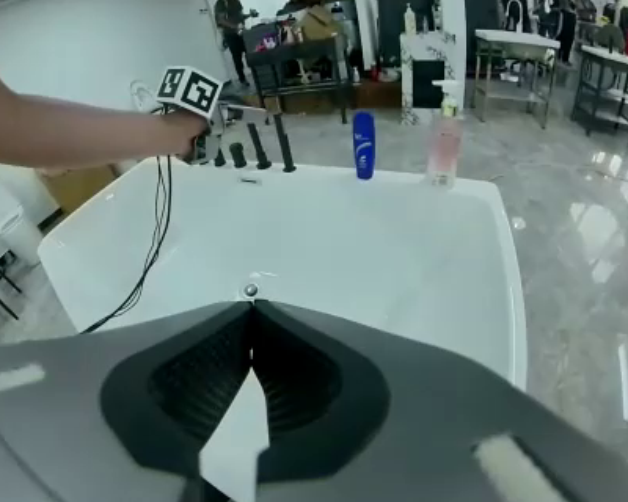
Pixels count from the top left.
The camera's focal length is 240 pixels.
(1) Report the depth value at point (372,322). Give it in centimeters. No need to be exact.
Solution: Roughly 84 cm from the viewpoint.
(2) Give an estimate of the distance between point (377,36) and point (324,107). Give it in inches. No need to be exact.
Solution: I get 42 in.
